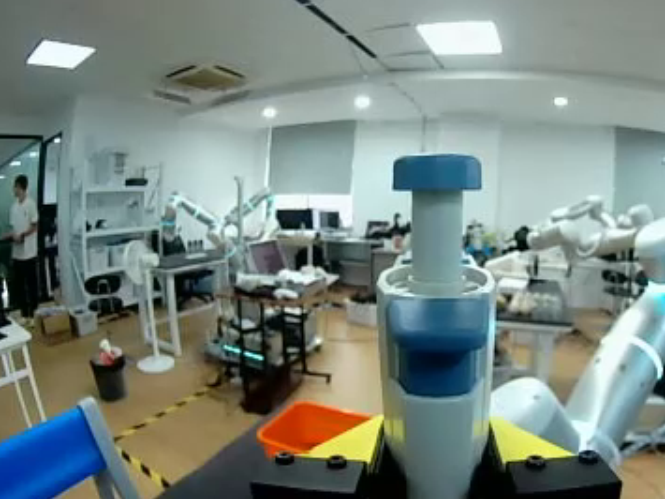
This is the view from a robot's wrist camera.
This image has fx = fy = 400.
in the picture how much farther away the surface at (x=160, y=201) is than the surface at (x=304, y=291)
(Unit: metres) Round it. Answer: 2.6 metres
